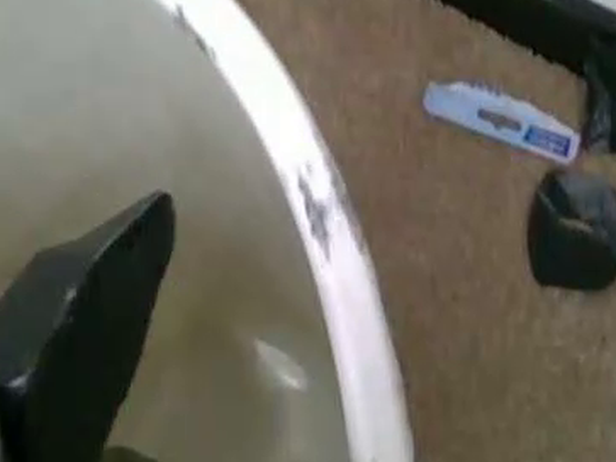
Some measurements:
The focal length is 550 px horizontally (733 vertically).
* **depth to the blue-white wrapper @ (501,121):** 0.386m.
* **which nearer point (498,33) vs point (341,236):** Point (341,236).
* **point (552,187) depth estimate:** 0.367m.
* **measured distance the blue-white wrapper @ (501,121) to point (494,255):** 0.075m.
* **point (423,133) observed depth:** 0.399m.
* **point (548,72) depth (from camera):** 0.386m.
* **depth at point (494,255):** 0.367m.
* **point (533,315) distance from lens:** 0.351m.
